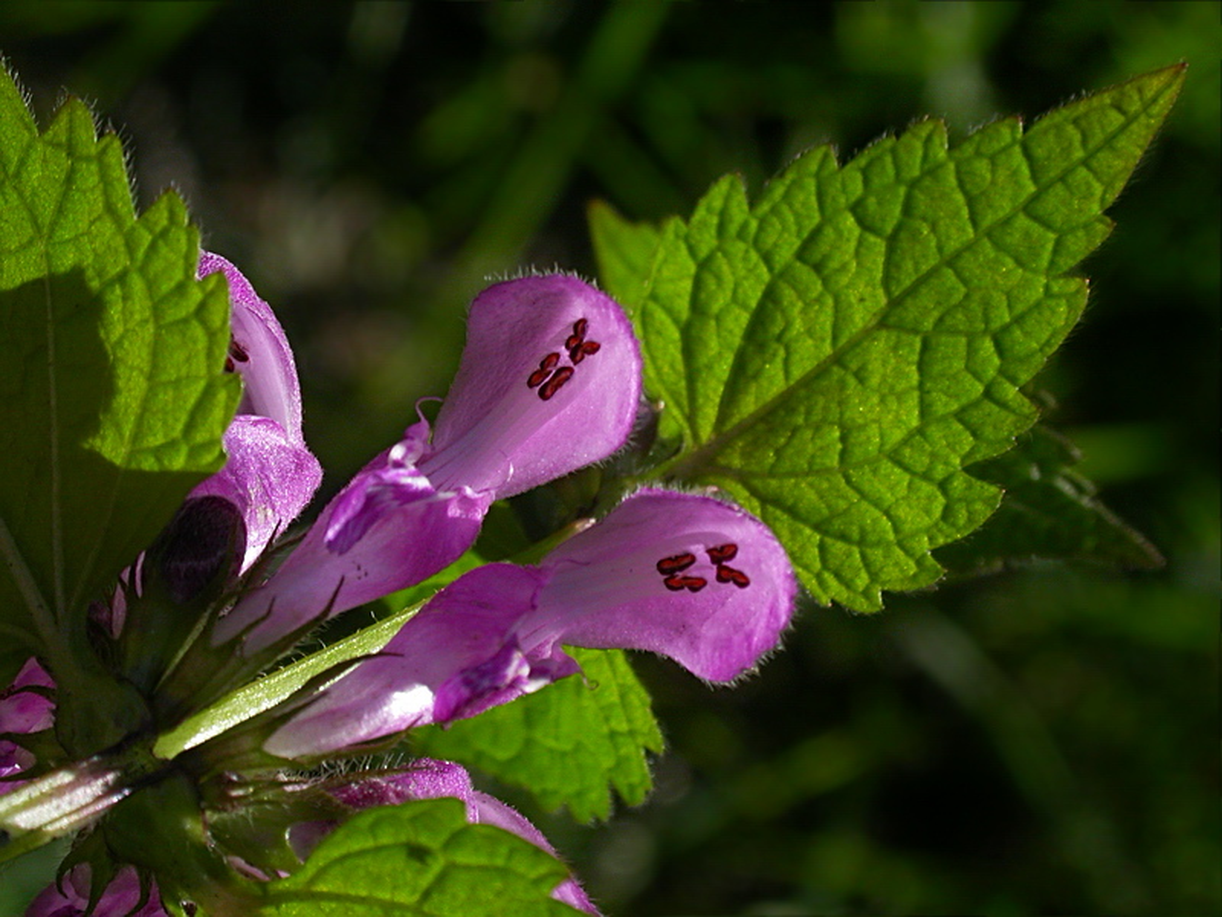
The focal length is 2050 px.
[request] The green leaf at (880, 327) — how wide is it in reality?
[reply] From the image, the width of the green leaf at (880, 327) is estimated at 2.1 cm.
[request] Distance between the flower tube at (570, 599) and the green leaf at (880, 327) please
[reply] The real-world distance between the flower tube at (570, 599) and the green leaf at (880, 327) is approximately 2.1 cm.
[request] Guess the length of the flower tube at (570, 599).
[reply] Measured along its longest side, the flower tube at (570, 599) is about 2.6 cm.
